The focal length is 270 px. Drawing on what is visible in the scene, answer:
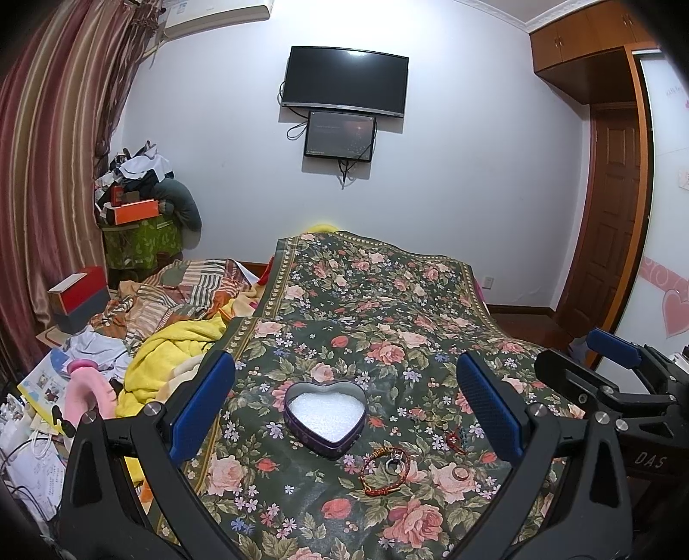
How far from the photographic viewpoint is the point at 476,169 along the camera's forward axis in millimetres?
1516

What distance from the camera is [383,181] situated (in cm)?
154.8

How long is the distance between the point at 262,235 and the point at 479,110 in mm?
1711

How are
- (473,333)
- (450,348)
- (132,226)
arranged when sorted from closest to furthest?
(450,348) < (473,333) < (132,226)

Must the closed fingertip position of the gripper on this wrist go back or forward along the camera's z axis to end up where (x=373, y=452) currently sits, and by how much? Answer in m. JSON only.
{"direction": "forward", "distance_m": 0.124}

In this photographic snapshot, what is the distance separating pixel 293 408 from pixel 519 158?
2.054 metres

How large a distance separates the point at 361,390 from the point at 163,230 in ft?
5.200

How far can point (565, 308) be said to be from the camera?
1681mm

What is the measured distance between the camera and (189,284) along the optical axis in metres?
0.966

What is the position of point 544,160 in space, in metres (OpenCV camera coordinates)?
(1.536, -0.907, 1.468)

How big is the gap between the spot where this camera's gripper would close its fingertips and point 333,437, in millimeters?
174

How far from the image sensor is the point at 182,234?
1.607 metres

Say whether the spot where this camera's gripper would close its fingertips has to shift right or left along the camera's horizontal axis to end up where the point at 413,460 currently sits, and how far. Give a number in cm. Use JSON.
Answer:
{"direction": "right", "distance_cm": 7.8}

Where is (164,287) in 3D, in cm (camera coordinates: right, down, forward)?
(-74.6, 4.2, 90.3)

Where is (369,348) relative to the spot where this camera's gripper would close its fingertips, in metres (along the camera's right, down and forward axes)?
(0.037, 0.077, 0.279)

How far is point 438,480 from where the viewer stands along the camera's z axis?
0.216 meters

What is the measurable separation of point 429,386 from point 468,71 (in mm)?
1939

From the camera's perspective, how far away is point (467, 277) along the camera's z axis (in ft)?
3.149

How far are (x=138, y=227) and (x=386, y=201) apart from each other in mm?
1503

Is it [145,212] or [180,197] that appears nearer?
[145,212]

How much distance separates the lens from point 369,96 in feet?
4.235

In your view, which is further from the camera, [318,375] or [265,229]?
[265,229]

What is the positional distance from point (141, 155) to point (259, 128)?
788 millimetres

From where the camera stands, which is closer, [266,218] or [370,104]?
[370,104]

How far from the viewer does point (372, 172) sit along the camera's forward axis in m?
1.528

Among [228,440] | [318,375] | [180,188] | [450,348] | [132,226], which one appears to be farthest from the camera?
[180,188]

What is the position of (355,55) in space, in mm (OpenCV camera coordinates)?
(58, -1341, 1179)
